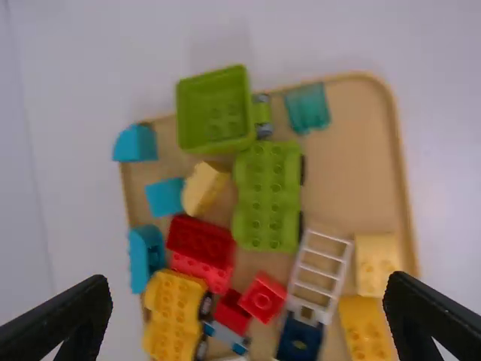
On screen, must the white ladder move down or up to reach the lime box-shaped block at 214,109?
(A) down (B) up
B
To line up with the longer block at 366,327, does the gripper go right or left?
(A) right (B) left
A
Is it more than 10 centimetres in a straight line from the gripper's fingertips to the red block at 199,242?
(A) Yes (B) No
A
